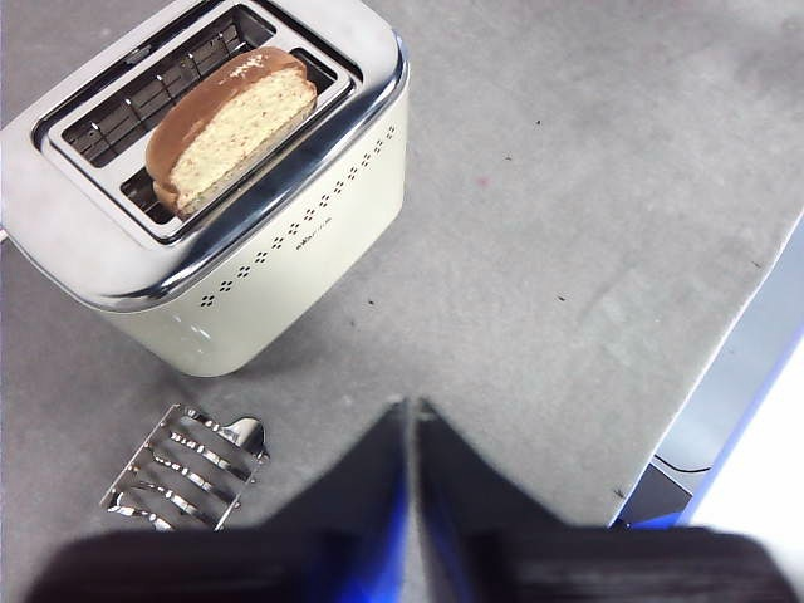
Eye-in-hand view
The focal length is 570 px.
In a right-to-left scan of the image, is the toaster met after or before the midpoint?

after

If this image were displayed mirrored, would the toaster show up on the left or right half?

right

